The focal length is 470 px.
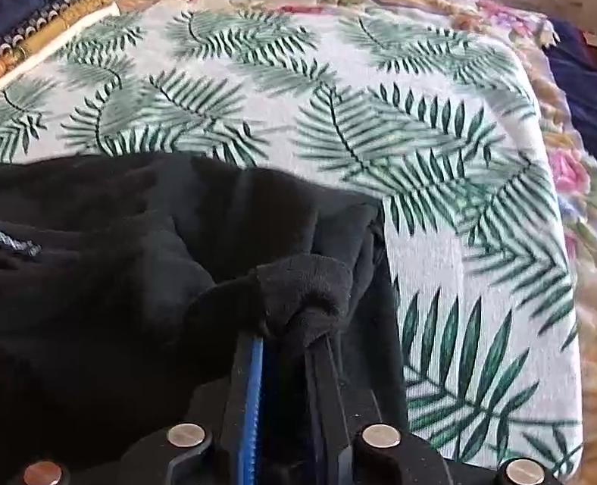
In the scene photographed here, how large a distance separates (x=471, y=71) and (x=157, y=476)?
430mm

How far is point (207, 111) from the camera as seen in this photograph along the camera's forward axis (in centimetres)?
35.9

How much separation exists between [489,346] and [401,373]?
0.045 m

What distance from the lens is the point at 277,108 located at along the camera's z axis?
1.179ft

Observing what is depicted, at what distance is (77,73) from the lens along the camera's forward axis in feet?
1.425

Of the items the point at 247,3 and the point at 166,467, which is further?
the point at 247,3

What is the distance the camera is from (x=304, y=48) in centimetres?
44.0

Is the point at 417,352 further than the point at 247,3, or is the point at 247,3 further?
the point at 247,3

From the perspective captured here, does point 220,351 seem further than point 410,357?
No

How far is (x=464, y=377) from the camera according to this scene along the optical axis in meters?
0.189

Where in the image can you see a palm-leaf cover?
(361,103)

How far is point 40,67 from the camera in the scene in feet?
1.509

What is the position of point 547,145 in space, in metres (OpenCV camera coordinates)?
(0.448, -0.170, 0.761)

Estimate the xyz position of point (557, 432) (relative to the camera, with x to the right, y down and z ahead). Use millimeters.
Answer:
(109, 80, 167)

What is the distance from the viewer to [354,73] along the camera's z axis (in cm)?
40.2

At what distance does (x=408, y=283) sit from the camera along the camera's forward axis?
224mm

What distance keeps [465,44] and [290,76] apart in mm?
200

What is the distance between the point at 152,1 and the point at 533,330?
1420mm
